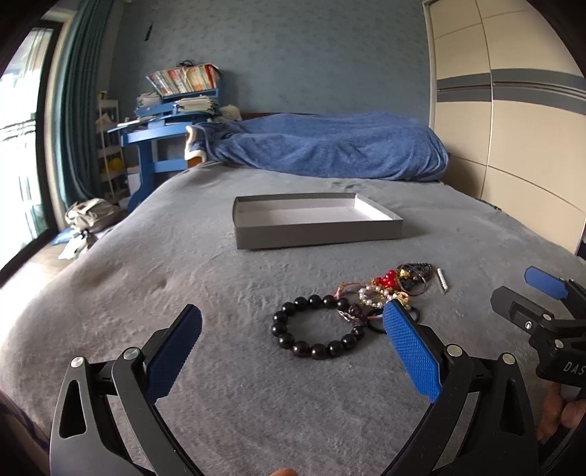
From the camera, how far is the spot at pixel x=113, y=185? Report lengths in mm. Depth: 1555 mm.
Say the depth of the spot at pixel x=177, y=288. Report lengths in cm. 24.3 cm from the camera.
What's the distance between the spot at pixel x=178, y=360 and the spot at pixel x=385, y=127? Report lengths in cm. Roughly 133.2 cm in a straight line.
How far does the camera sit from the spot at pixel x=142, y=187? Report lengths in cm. Estimated at 155.7 cm.
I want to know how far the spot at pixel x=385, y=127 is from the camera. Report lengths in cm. Approximately 106.6 cm.
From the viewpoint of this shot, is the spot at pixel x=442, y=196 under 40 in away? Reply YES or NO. YES
